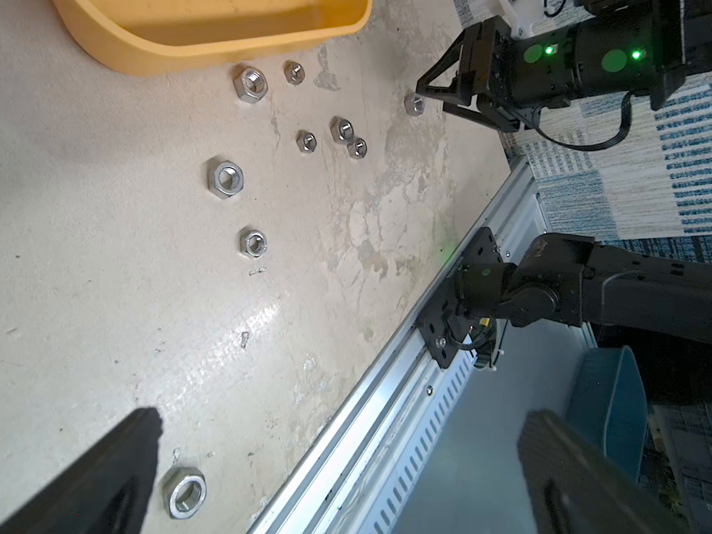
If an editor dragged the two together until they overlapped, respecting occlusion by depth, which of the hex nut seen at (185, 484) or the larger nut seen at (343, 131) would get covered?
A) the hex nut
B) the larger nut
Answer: B)
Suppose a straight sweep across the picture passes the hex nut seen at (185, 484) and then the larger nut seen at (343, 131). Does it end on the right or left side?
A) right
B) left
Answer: A)
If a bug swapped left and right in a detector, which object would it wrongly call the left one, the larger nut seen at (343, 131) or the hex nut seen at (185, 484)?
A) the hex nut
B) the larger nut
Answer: B)
